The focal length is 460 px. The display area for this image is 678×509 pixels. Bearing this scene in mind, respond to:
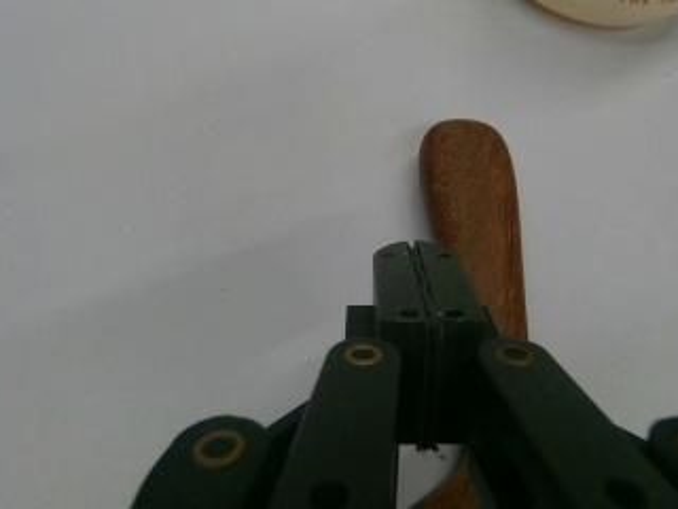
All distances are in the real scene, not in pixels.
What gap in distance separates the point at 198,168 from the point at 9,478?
0.100m

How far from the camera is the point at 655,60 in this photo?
0.603 ft

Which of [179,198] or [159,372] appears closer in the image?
[159,372]

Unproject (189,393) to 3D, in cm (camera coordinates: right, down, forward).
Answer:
(-4.2, 3.9, 13.1)

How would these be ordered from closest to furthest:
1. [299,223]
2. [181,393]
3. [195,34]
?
[181,393] → [299,223] → [195,34]

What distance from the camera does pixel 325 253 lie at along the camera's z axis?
5.82 inches

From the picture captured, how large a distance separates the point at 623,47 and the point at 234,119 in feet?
0.535

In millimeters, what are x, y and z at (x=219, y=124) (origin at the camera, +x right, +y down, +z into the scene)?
(-42, -46, 164)

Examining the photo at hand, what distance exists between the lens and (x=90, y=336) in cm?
13.6

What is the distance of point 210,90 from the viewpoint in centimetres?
16.9

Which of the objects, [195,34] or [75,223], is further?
[195,34]

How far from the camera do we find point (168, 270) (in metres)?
0.144

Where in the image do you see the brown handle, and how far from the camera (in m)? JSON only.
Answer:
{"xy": [477, 213], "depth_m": 0.140}

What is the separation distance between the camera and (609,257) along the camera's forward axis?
15.1 centimetres

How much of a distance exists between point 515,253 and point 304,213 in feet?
0.224

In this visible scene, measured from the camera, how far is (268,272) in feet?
0.476

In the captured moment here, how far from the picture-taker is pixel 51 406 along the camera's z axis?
0.424ft

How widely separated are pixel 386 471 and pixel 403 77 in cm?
15.7
